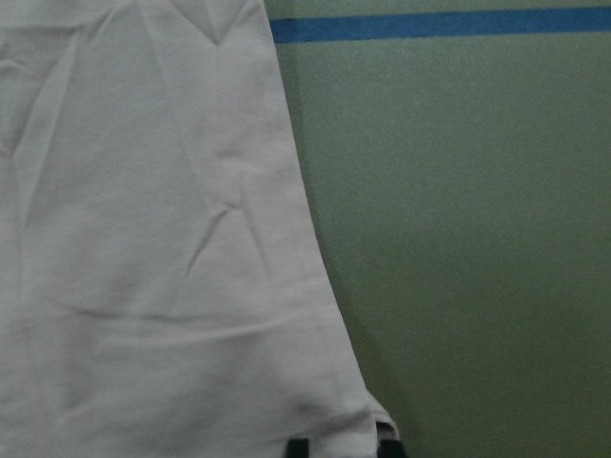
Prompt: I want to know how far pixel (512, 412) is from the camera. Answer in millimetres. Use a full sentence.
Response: The distance between the lens and pixel (512, 412) is 155 millimeters.

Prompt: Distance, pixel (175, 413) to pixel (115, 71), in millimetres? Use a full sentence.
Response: Measured point to point, pixel (175, 413) and pixel (115, 71) are 129 millimeters apart.

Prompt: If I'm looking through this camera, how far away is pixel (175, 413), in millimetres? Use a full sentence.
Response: Measured from the camera, pixel (175, 413) is 155 millimeters away.

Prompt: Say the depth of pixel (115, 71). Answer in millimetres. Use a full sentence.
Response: Seen from the camera, pixel (115, 71) lies at a depth of 169 millimeters.

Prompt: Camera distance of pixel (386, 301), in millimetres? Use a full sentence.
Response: The picture puts pixel (386, 301) at a depth of 160 millimeters.

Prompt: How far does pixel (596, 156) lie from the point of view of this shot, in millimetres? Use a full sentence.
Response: The camera sees pixel (596, 156) at a depth of 164 millimeters.

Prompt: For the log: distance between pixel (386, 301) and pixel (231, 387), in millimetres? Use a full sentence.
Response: Pixel (231, 387) lies at a distance from pixel (386, 301) of about 63 millimeters.

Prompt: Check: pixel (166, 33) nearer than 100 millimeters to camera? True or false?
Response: false

